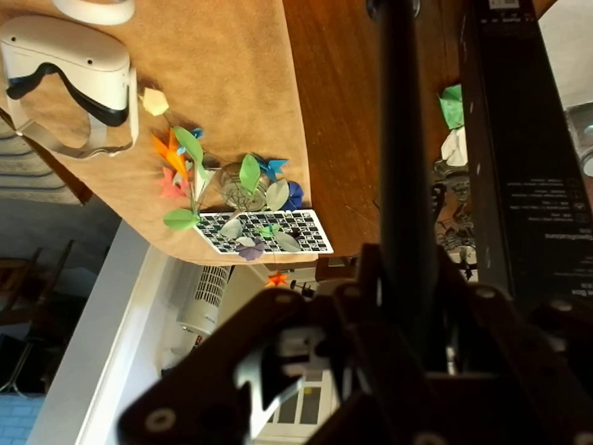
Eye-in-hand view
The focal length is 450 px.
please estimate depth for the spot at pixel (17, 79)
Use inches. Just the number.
24.8

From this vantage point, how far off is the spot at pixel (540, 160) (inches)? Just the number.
13.7

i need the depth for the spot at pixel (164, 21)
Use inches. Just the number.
24.6

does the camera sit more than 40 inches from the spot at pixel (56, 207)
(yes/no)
yes

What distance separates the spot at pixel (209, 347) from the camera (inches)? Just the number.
4.0

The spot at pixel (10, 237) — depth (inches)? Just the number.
108.3

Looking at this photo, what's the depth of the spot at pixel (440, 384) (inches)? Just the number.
3.6

